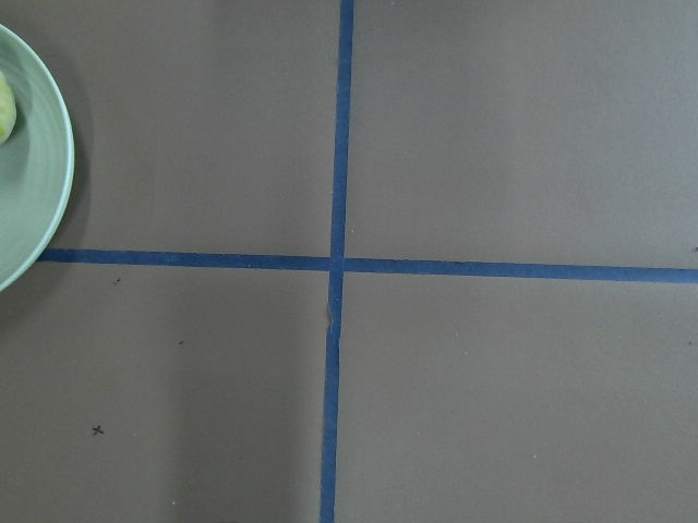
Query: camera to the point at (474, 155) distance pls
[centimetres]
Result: 37.3 centimetres
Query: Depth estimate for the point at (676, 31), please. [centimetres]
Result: 38.0 centimetres
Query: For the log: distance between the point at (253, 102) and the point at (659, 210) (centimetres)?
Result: 31.0 centimetres
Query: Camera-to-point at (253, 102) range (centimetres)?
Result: 37.8 centimetres
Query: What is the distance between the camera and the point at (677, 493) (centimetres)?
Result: 35.3 centimetres
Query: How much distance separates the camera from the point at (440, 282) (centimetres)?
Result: 36.6 centimetres
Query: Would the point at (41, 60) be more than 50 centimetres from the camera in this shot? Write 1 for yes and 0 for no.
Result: 0
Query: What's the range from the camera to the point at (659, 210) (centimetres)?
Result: 36.9 centimetres
